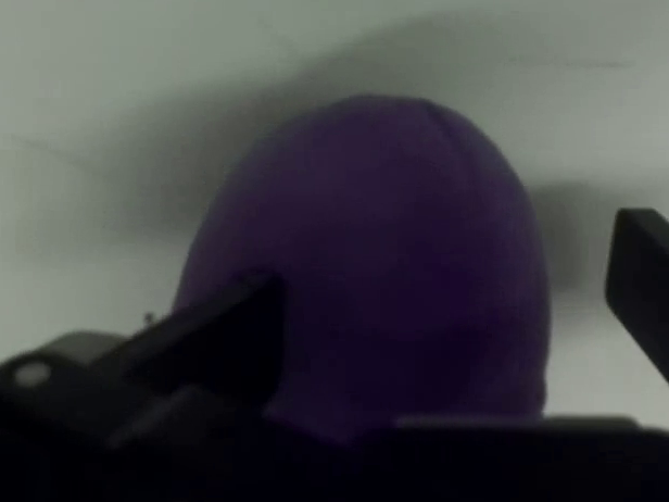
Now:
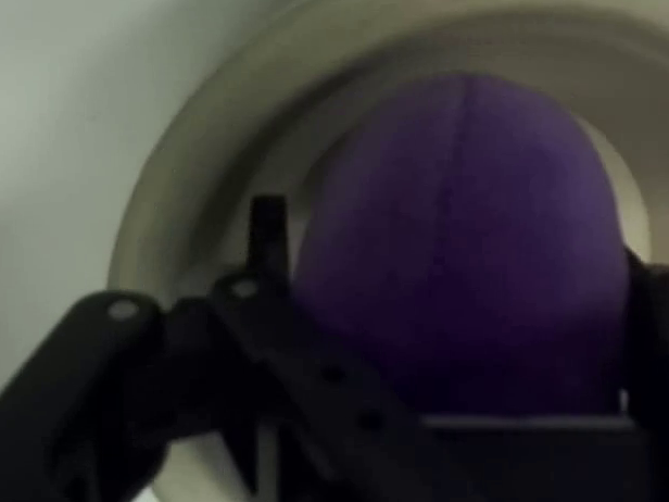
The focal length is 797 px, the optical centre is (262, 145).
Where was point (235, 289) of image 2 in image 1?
on the gripper
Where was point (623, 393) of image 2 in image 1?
on the gripper
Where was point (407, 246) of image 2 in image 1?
moved
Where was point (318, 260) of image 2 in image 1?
moved
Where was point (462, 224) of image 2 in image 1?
moved
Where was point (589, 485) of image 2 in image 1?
on the gripper
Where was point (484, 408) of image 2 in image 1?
on the gripper
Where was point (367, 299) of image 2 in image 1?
moved
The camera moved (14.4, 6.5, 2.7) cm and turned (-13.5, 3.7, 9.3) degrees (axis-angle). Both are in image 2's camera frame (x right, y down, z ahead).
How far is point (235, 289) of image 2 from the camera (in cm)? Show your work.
Same point in image 1: it moves with the camera, so can't triangulate
Depth by eye: about 12.3 cm
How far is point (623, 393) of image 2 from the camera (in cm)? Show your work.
Same point in image 1: it moves with the camera, so can't triangulate
Depth by eye: about 11.9 cm
